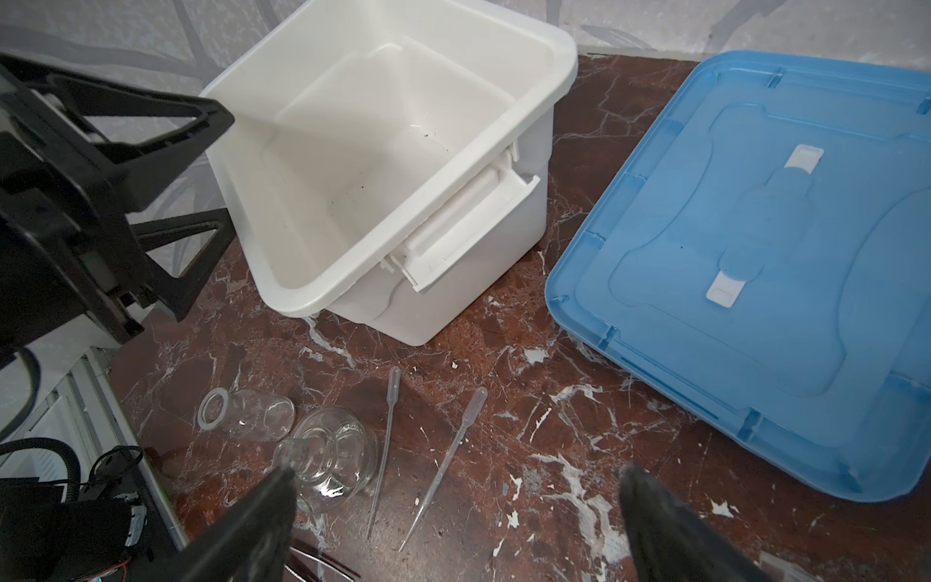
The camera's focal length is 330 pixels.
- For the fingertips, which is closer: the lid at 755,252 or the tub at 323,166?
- The lid
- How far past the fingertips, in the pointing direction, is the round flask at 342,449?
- 12.7 centimetres
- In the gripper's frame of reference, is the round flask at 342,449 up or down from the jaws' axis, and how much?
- 14.2 centimetres down
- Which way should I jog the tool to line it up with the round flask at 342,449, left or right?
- Left
